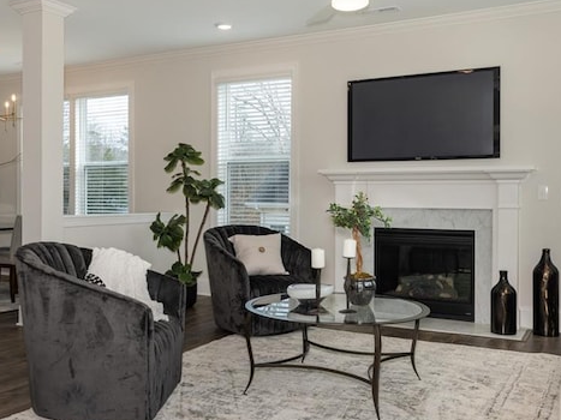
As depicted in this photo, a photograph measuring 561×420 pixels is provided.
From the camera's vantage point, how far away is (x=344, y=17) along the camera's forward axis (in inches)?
216

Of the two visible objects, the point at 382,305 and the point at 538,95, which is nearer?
the point at 382,305

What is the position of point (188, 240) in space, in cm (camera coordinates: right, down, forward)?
(-100, 33, 653)

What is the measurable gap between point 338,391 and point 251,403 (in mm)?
538

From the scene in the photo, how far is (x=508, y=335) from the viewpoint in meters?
4.97

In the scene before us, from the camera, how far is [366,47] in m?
5.83

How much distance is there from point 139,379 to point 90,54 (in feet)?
16.3

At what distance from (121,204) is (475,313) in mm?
4129

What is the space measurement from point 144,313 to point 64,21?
3.61m

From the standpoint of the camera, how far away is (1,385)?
3487 mm

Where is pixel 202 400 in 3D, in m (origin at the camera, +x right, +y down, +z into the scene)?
(-0.42, 1.03, 3.29)

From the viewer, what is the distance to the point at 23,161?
16.1 feet

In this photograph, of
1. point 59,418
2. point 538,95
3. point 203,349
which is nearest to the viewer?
point 59,418

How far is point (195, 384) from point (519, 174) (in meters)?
3.18

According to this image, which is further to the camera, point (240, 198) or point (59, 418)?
point (240, 198)

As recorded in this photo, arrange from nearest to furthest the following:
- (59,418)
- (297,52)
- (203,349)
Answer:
(59,418) → (203,349) → (297,52)

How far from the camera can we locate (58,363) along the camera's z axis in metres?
2.86

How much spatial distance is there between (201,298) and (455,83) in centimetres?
338

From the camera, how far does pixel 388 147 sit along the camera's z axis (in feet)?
18.7

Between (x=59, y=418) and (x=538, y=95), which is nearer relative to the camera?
(x=59, y=418)

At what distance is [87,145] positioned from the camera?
7454 millimetres

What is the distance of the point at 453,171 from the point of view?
5.33 m

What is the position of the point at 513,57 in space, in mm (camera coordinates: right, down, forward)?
(1962, -1295, 5270)
